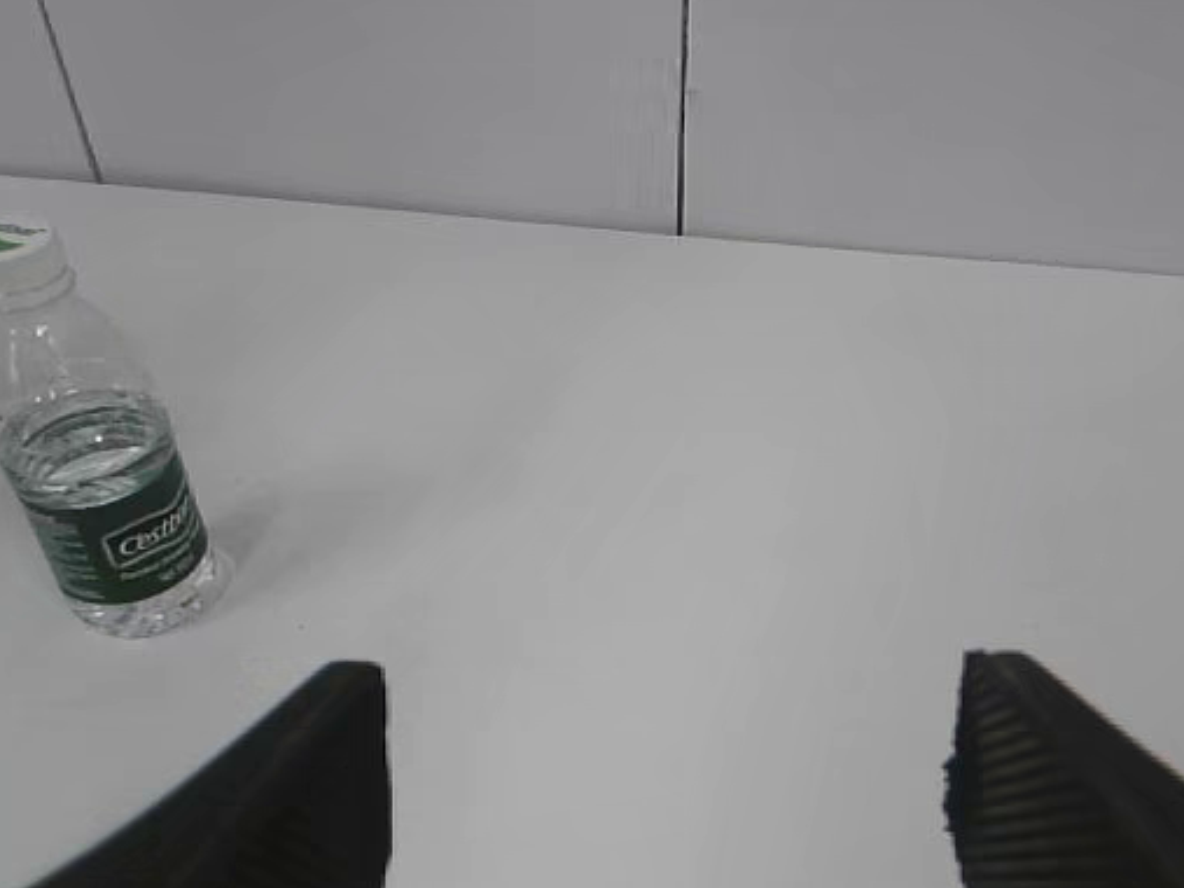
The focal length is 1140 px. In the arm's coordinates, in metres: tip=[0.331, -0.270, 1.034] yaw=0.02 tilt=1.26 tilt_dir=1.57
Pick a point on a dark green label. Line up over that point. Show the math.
Dark green label: at (131, 543)
Where the gripper would land: below the image
Gap right in the image ≈ -0.188 m
Gap up in the image ≈ 0.251 m
Image right, in the arm's axes = (cos(yaw), sin(yaw)) = (cos(0.02), sin(0.02)) = (1.000, 0.020)
Image up, in the arm's axes = (-sin(yaw), cos(yaw)) = (-0.020, 1.000)
Move = gap right × image right + gap up × image up = -0.188 × (1.000, 0.020) + 0.251 × (-0.020, 1.000) = (-0.193, 0.247) m
Goal = tip + move = (0.331, -0.270) + (-0.193, 0.247) = (0.138, -0.023) m
Distance to move = √((-0.193)² + 0.247²) = 0.313 m
Lined up before the move (within 0.02 m)? 0.313 ≥ 0.02, so no
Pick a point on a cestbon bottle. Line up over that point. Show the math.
Cestbon bottle: at (99, 440)
Where the gripper would land: below the image
Gap right in the image ≈ -0.193 m
Gap up in the image ≈ 0.260 m
Image right, in the arm's axes = (cos(yaw), sin(yaw)) = (cos(0.02), sin(0.02)) = (1.000, 0.020)
Image up, in the arm's axes = (-sin(yaw), cos(yaw)) = (-0.020, 1.000)
Move = gap right × image right + gap up × image up = -0.193 × (1.000, 0.020) + 0.260 × (-0.020, 1.000) = (-0.198, 0.256) m
Goal = tip + move = (0.331, -0.270) + (-0.198, 0.256) = (0.133, -0.014) m
Distance to move = √((-0.198)² + 0.256²) = 0.324 m
Lined up before the move (within 0.02 m)? 0.324 ≥ 0.02, so no
